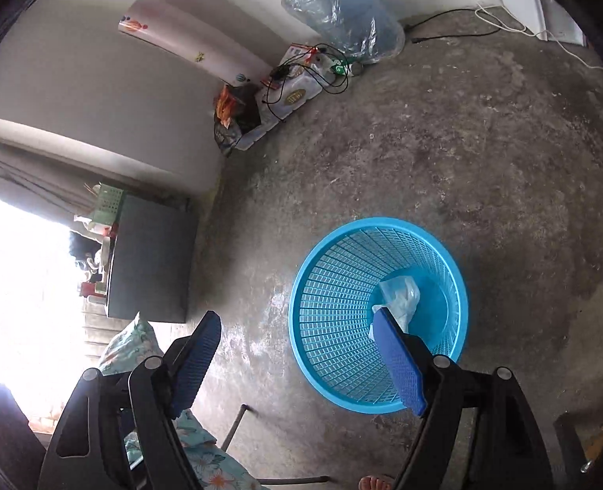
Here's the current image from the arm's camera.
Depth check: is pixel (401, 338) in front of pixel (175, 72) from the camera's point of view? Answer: yes
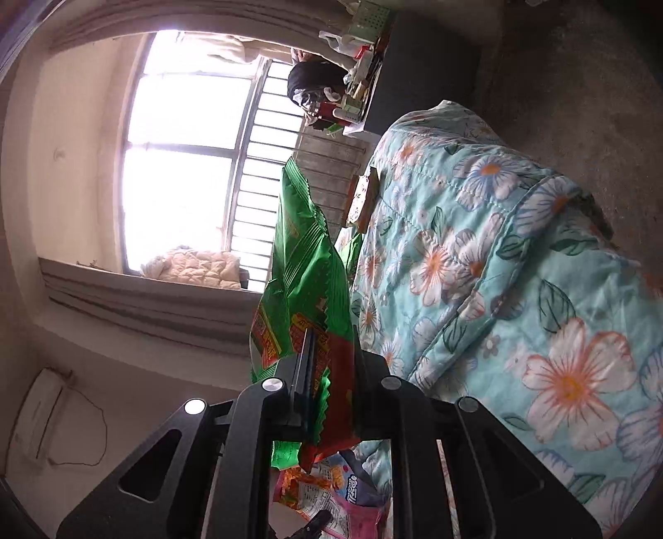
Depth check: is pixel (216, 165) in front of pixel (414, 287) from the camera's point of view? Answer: no
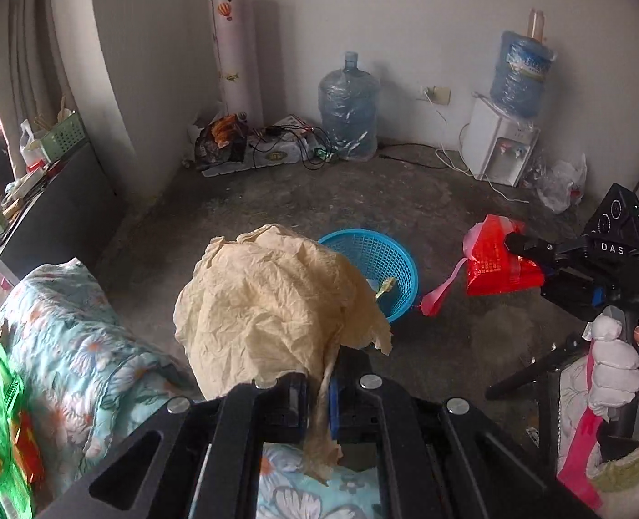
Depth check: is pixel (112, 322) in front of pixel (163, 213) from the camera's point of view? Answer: yes
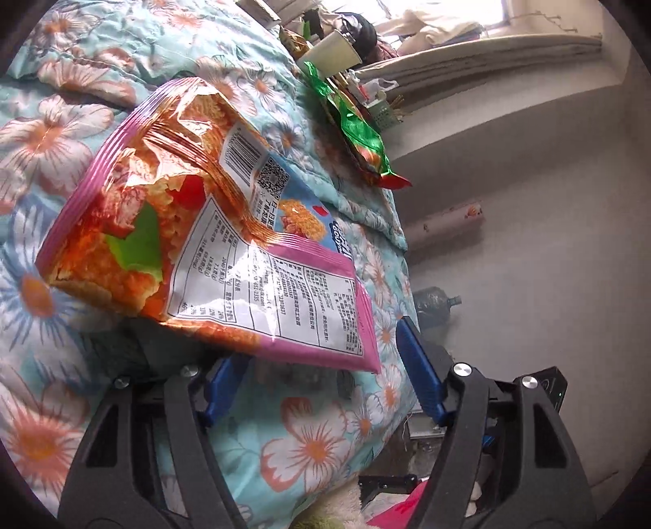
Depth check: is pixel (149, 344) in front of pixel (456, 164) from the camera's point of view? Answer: yes
